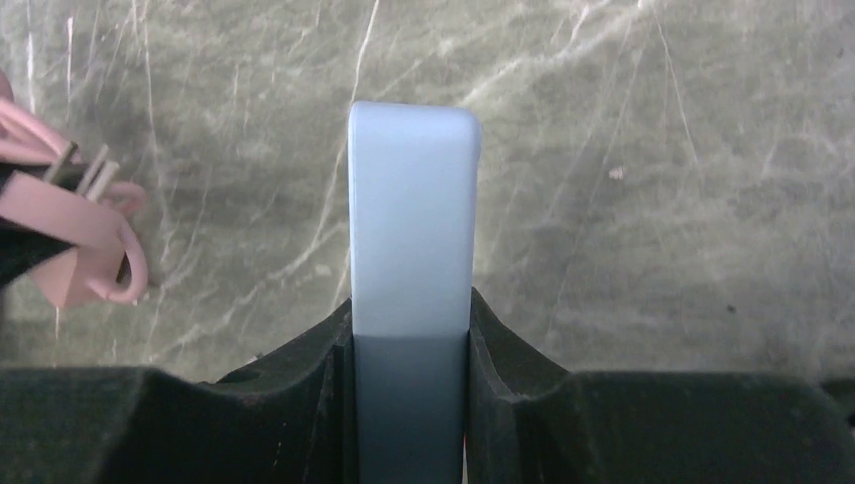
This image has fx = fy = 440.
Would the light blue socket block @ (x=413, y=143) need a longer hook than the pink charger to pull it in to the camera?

No

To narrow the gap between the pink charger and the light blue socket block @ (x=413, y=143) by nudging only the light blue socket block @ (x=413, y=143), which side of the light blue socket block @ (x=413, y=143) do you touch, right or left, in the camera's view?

Right

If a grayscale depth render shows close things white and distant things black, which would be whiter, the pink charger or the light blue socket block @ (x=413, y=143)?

The light blue socket block

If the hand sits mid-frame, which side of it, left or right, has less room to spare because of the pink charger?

Left

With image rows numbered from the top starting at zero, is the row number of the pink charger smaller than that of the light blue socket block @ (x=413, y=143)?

No

